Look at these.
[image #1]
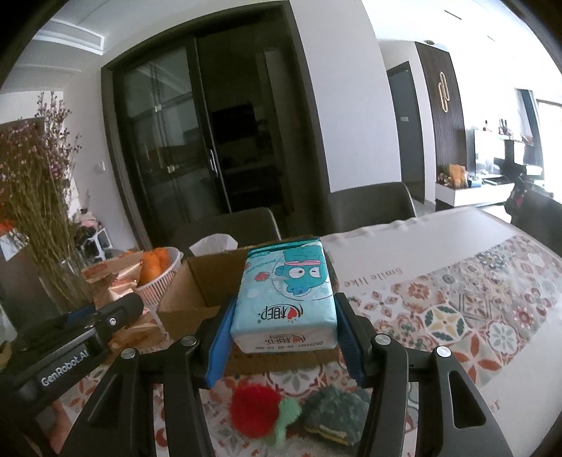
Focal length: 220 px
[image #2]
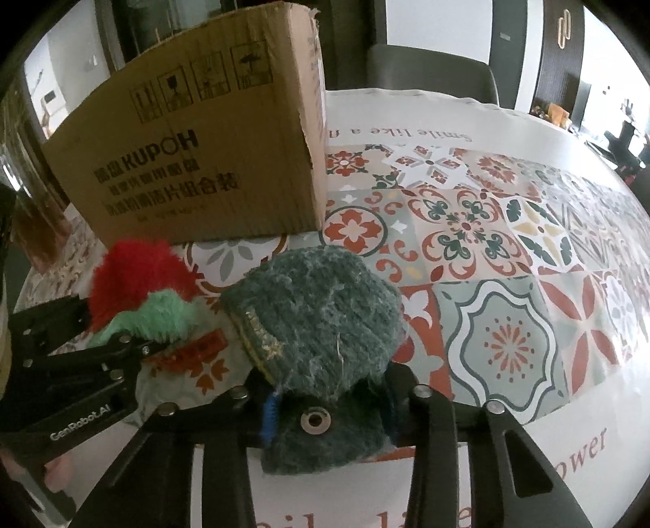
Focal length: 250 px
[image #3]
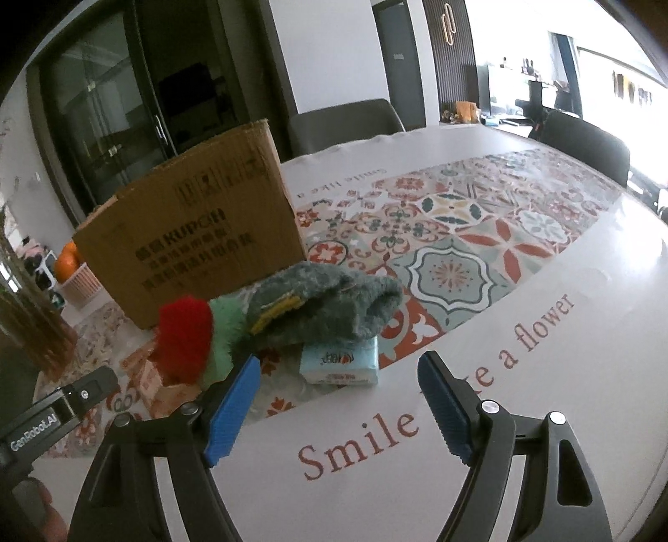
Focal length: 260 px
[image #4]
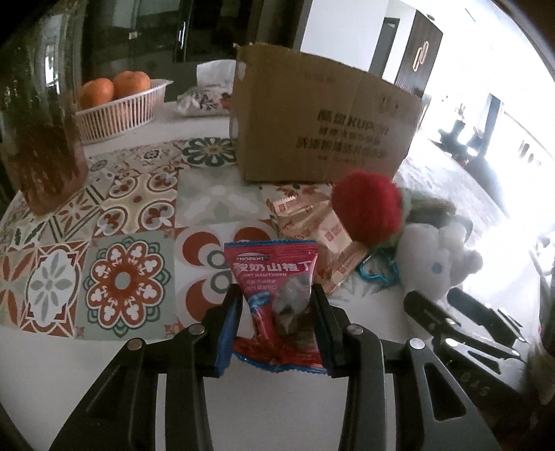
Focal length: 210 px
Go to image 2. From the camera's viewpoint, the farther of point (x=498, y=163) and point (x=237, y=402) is point (x=498, y=163).
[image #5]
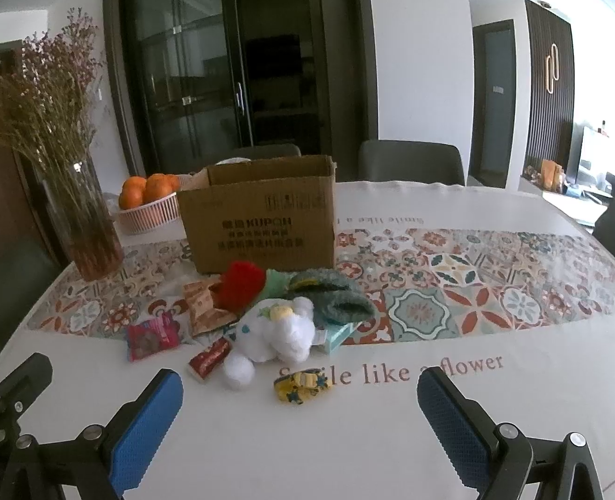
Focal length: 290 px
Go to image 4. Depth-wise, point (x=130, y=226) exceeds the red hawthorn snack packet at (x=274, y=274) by 0.062 m.
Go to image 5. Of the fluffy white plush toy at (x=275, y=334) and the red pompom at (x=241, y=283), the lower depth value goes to the fluffy white plush toy.
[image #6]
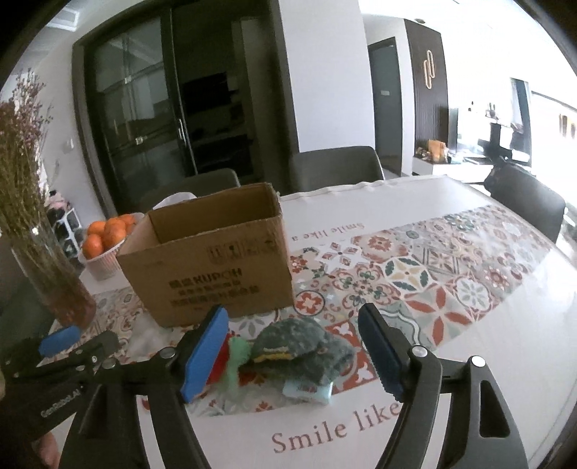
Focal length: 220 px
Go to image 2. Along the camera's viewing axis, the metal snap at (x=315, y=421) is 0.086 m out.
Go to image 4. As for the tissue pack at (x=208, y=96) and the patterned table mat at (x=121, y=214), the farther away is the tissue pack.
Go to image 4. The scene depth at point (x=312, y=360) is 0.098 m.
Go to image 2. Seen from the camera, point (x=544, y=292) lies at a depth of 0.138 m.
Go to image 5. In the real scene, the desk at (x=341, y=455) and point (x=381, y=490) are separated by 0.053 m, point to point.
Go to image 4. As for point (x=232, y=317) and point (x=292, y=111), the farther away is point (x=292, y=111).
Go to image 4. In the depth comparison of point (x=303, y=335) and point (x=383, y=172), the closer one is point (x=303, y=335).
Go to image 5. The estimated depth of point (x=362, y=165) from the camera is 0.865 m.
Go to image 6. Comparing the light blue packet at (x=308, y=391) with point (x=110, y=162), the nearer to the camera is the light blue packet at (x=308, y=391).
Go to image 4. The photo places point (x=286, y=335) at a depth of 0.098 m.
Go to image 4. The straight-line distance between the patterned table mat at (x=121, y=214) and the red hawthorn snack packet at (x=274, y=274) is 0.179 m.
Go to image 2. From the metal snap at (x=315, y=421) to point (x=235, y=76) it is 0.157 m.
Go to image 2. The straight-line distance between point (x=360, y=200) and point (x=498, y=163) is 0.205 m.
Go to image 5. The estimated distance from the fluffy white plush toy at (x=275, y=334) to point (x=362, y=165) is 0.713 m.
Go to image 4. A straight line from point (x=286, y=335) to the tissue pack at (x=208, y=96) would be 0.440 m long.
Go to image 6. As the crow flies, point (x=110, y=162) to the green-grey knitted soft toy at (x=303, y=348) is 1.880 m.
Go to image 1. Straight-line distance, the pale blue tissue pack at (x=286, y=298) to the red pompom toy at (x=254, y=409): 0.187 m.
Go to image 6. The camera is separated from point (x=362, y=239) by 0.463 m.
